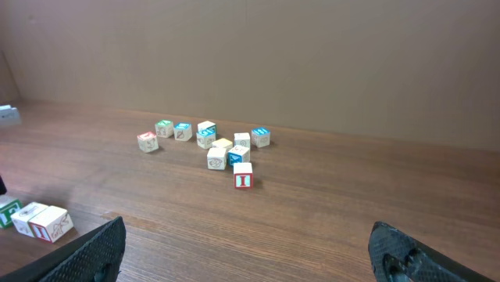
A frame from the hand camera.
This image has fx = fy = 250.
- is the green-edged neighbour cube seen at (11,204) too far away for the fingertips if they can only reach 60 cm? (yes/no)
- No.
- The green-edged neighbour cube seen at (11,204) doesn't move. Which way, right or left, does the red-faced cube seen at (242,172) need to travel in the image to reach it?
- Left.
